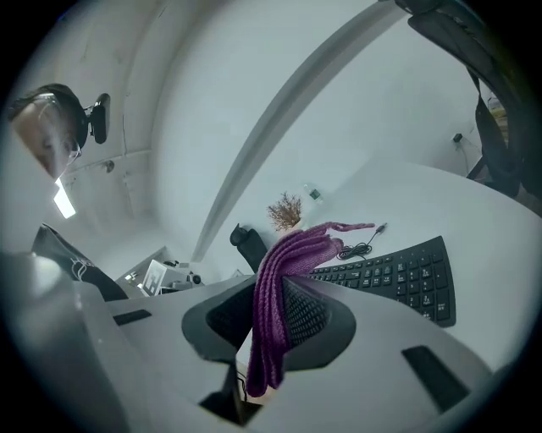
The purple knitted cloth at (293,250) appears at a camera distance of 0.10 m.
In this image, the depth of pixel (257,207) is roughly 1.24 m.
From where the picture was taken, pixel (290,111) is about 0.78 m away.
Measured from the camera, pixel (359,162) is 0.72 m away.
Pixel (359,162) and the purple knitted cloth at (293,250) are 0.92 m apart.
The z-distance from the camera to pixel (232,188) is 1.28 m.
